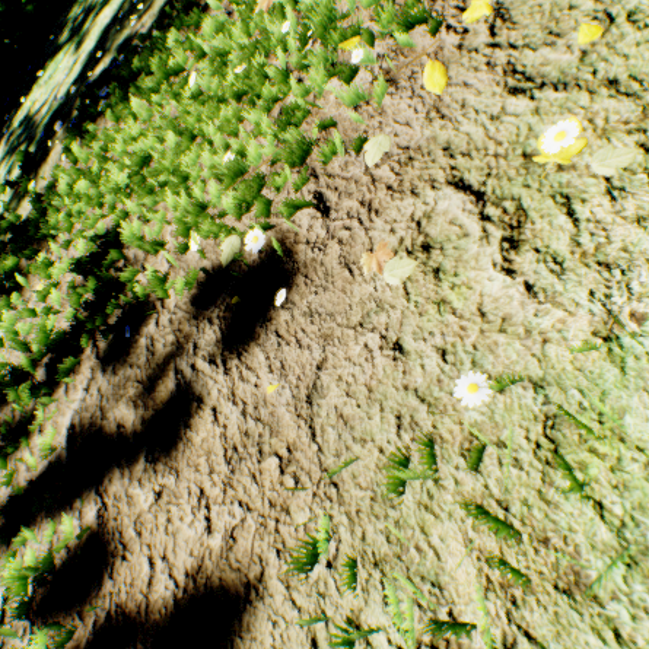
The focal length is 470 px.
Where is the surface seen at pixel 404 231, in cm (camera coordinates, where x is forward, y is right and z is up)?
(129, 22, 26)

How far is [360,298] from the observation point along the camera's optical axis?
1333 millimetres

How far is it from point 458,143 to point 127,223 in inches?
74.3

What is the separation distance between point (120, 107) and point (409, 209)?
97.4 inches

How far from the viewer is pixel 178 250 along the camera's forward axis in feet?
6.65

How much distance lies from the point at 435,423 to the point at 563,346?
324 mm

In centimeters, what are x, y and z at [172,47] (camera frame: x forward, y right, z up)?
(270, -91, 166)

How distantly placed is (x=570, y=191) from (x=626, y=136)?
16 cm

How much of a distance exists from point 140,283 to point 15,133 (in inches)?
170

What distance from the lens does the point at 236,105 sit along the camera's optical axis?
2.14 meters

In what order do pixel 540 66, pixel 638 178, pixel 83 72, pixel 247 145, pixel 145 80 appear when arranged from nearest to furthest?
pixel 638 178 < pixel 540 66 < pixel 247 145 < pixel 145 80 < pixel 83 72

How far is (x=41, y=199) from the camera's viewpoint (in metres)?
3.45

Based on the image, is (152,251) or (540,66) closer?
(540,66)

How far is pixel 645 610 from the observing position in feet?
2.56

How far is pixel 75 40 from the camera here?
15.9 feet

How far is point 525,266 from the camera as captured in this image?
1.06m

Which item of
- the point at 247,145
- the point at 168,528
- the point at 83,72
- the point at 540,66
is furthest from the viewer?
the point at 83,72

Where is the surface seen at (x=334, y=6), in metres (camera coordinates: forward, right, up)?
(1.88, 0.04, 1.33)

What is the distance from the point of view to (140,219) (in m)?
2.41

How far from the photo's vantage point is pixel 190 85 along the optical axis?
7.64ft

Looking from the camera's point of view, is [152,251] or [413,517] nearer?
[413,517]

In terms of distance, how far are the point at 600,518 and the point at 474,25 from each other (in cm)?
135
